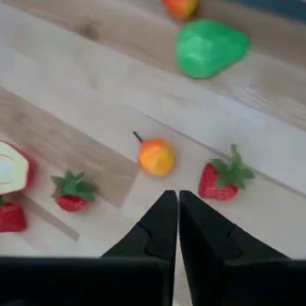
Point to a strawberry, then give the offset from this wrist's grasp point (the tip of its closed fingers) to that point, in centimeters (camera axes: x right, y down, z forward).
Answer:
(221, 178), offset (3.9, -0.1, 9.1)

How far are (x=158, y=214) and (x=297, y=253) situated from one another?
0.179 metres

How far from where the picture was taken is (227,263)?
0.184 feet

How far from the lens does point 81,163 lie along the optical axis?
0.276m

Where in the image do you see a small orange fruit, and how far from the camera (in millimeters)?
(156,157), 224 millimeters

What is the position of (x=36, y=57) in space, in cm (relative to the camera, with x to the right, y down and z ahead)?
(-12.9, -10.5, 30.3)

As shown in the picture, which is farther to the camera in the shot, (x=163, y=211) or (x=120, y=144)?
(x=120, y=144)

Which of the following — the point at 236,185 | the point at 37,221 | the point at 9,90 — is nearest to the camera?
the point at 236,185

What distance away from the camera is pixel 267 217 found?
219mm

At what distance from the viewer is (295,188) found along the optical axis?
0.214m

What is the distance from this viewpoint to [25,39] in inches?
12.18

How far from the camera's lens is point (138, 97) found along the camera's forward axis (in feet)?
0.856

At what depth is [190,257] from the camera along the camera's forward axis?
0.271ft

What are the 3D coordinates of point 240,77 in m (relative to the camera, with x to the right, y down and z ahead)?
(0.074, -0.063, 0.232)

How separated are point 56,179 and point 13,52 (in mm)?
171

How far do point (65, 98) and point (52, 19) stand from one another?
0.295ft

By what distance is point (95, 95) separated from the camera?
27.6 centimetres

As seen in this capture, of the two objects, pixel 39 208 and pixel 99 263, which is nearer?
pixel 99 263

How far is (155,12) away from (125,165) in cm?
14.7
